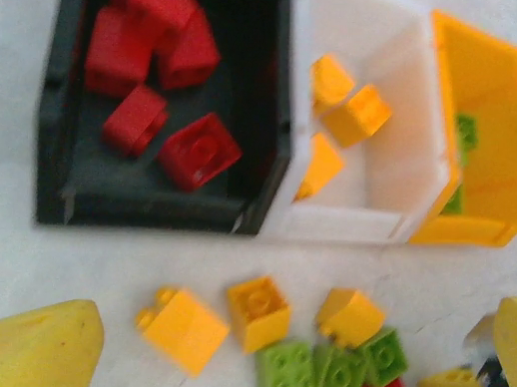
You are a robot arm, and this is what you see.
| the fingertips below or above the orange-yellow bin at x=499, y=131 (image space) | below |
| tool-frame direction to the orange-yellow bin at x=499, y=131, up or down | down |
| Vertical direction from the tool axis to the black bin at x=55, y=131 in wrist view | up |
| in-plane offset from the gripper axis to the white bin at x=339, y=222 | 3.1 centimeters to the right and 7.5 centimeters down |
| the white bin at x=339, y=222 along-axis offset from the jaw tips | 15.5 centimeters |
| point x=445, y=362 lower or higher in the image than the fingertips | lower |
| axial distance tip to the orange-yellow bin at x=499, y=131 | 27.5 centimeters |
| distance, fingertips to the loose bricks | 16.2 centimeters |
